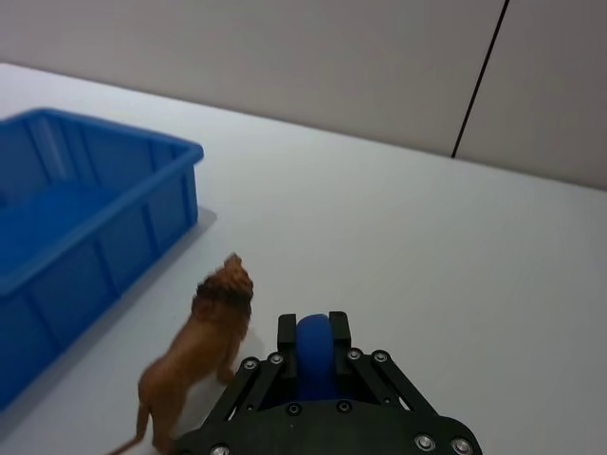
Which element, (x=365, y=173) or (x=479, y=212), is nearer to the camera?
(x=479, y=212)

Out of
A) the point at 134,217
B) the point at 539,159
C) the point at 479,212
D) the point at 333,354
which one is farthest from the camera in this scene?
the point at 539,159

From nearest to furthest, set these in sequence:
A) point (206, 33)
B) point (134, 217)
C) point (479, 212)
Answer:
1. point (134, 217)
2. point (479, 212)
3. point (206, 33)

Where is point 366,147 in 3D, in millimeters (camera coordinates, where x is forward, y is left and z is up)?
(492, -85, 106)

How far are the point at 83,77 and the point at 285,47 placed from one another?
1.198ft

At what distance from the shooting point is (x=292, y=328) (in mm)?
158

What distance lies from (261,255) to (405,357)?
145 millimetres

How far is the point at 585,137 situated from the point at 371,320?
377 millimetres

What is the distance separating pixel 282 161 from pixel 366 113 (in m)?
0.152

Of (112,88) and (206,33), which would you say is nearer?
(206,33)

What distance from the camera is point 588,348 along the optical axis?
278 millimetres

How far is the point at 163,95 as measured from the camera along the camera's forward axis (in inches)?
23.33

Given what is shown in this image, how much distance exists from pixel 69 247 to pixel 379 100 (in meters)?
0.417

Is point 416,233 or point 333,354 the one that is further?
point 416,233

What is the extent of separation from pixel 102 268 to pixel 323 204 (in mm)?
220

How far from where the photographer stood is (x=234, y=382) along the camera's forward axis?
13.5 cm

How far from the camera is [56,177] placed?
1.224 feet

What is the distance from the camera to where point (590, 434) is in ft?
0.737

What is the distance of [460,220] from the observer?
387 mm

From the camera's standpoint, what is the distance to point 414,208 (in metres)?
0.398

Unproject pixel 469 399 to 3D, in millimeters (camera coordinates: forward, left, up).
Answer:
(237, -107, -110)

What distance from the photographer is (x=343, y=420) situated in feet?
0.347

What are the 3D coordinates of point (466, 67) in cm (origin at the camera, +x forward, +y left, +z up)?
(44.5, -19.7, 19.3)
